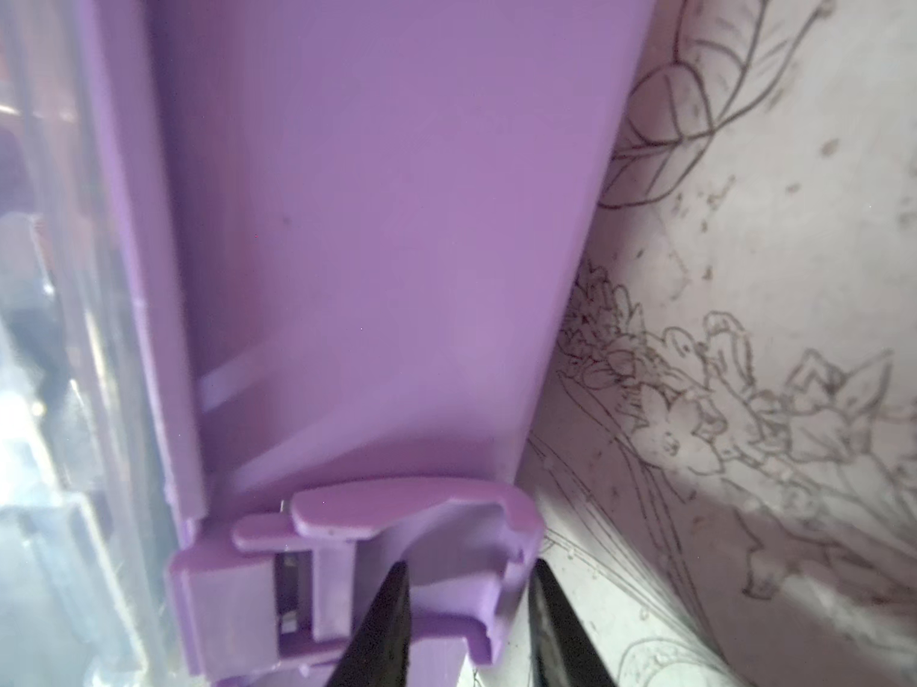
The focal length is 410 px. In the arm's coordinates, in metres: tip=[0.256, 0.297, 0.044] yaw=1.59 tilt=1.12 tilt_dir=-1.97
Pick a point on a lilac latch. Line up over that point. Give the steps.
Lilac latch: at (398, 507)
Spot straight below the gripper: (468, 585)
Offset right in the image ~ 0.007 m, ignoring height (the point only appears left of the landing spot because of the viewpoint)
Offset up in the image ~ 0.025 m
Image right, in the arm's axes = (cos(yaw), sin(yaw)) = (cos(1.59), sin(1.59)) = (-0.019, 1.000)
Image up, in the arm's axes = (-sin(yaw), cos(yaw)) = (-1.000, -0.019)
Move = offset right * image right + offset up * image up = 0.007 * (-0.019, 1.000) + 0.025 * (-1.000, -0.019) = (-0.025, 0.007) m
Target = tip + move = (0.256, 0.297) + (-0.025, 0.007) = (0.231, 0.304) m
Length of the move = sqrt((-0.025)**2 + 0.007**2) = 0.026 m
Lined up already (within 0.02 m)? 0.026 >= 0.02, so no
